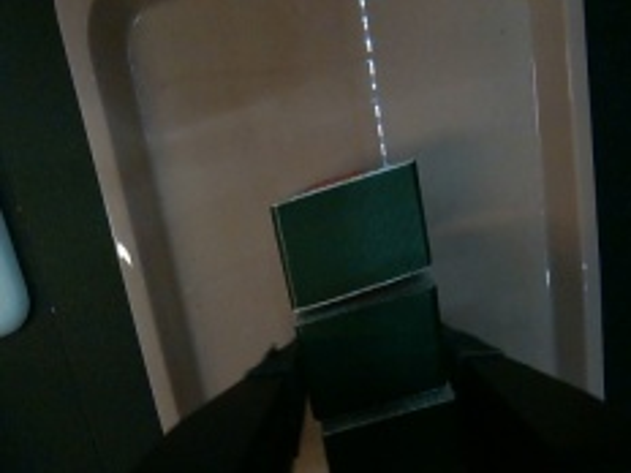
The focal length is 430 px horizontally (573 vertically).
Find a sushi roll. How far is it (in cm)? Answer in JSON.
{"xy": [354, 240], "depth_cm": 10.9}
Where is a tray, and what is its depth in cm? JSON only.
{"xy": [202, 118], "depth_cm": 14.1}
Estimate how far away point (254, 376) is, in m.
0.111
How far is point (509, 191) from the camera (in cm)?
15.5
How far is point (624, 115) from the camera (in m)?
0.154
